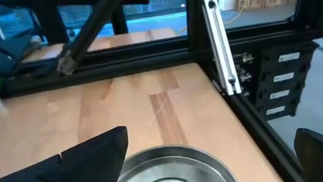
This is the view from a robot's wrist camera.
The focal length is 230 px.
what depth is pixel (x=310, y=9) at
411 millimetres

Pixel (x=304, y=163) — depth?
91 millimetres

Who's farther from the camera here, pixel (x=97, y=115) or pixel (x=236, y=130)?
Pixel (x=97, y=115)

